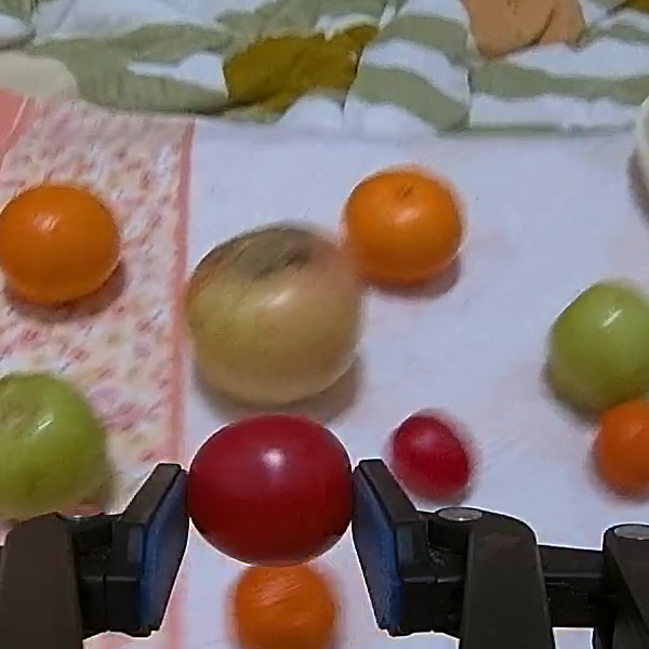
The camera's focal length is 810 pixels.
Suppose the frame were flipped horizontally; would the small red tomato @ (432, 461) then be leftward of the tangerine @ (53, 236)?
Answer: yes
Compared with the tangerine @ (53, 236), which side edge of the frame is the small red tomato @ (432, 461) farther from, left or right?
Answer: left
